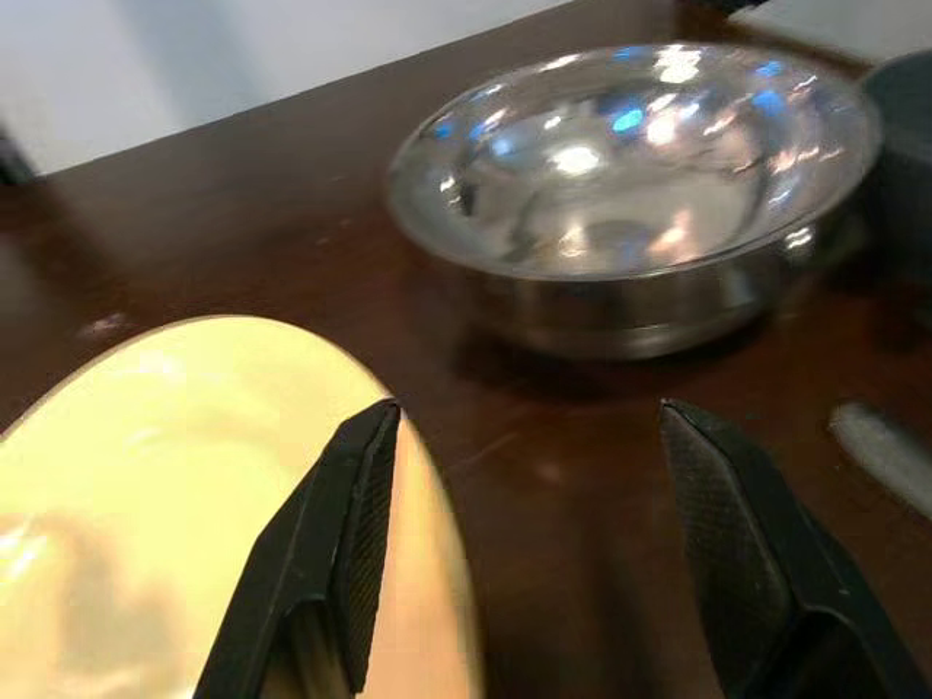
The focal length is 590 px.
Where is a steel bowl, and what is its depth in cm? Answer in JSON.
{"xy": [641, 175], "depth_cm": 23.1}
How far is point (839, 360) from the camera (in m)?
0.19
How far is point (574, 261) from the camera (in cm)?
22.6
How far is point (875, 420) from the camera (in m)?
0.17
